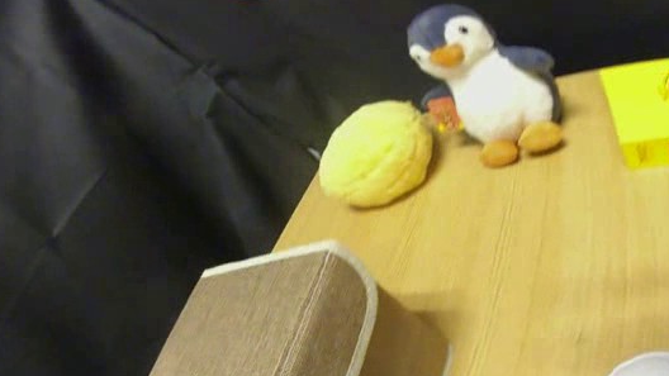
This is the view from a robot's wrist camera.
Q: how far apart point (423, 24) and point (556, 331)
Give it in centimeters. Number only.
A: 39.8
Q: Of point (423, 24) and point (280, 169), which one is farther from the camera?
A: point (280, 169)
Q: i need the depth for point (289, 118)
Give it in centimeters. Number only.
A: 106.1
